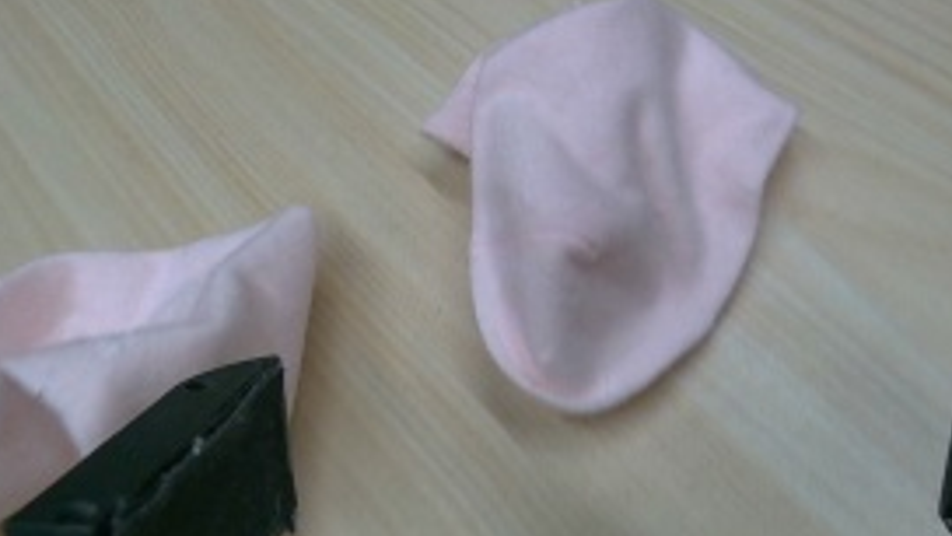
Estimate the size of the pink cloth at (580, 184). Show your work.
Real span ~ 8.3 cm
Edge pixels: (460, 86), (723, 300)
Apparent span = sqrt((723 - 460)**2 + (300 - 86)**2) = 339 px
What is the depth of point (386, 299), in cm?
18.6
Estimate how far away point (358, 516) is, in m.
0.164
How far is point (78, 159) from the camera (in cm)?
21.6
